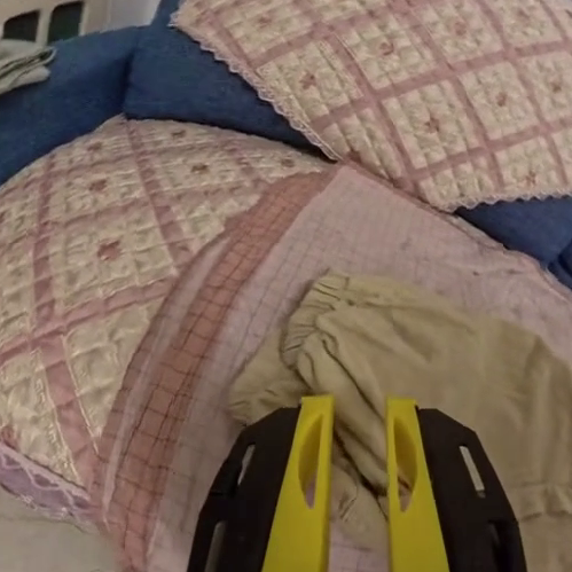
Operator: depth from camera for the spot at pixel (484,194)
Robot: 76.1 centimetres.
Operator: beige pants visible? Reply YES or NO.
Robot: YES.
